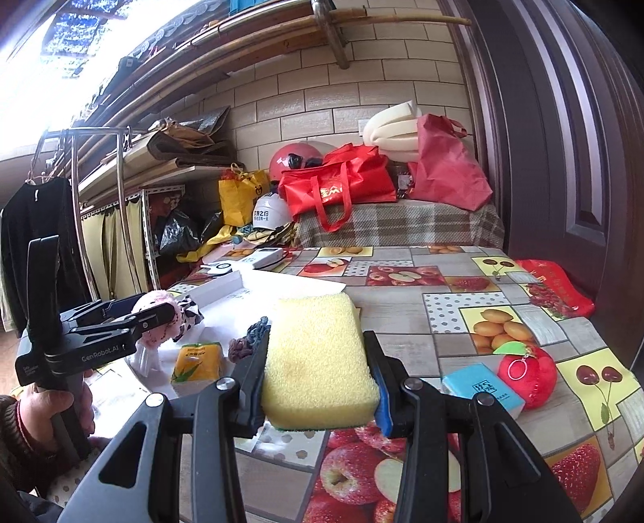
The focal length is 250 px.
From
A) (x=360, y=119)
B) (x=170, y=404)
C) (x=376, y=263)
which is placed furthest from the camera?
(x=360, y=119)

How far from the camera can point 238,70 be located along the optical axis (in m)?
1.029

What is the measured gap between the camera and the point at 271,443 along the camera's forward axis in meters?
0.172

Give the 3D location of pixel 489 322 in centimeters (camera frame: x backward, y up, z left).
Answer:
(-29.8, -7.3, -25.1)

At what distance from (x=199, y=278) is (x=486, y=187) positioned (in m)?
0.873

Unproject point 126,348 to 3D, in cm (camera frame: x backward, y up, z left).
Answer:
(-13.8, -5.7, 14.5)

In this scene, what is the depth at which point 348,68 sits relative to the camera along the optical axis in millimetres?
920

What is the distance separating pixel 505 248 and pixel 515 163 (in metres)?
0.299

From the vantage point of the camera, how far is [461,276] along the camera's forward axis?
45.8 cm

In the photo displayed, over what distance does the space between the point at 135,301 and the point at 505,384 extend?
1.268 feet

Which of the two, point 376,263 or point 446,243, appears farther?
point 446,243

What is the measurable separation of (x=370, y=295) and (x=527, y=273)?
384 mm

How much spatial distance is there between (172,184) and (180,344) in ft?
3.692

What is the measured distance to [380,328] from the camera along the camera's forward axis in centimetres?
33.4

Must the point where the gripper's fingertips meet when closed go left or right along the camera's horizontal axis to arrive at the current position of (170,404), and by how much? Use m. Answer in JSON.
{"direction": "left", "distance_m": 0.052}

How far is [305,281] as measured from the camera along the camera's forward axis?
41.2cm

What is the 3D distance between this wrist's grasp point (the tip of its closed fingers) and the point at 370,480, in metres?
0.120

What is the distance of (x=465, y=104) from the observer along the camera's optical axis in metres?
0.830

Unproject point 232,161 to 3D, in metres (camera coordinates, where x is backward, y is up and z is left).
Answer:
(-1.126, 0.570, 0.446)

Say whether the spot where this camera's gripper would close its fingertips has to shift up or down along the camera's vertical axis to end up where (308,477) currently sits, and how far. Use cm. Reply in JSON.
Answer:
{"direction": "down", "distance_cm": 11.8}

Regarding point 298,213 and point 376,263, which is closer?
point 376,263

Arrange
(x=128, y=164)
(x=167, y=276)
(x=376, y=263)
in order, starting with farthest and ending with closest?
(x=167, y=276), (x=128, y=164), (x=376, y=263)

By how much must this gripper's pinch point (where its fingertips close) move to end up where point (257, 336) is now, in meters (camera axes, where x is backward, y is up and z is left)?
(-0.144, -0.038, 0.072)

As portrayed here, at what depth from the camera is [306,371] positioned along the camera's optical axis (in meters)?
0.086

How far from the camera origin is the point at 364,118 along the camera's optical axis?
3.282 feet

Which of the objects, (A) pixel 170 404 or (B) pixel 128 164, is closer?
(A) pixel 170 404

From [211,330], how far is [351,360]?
32.1 cm
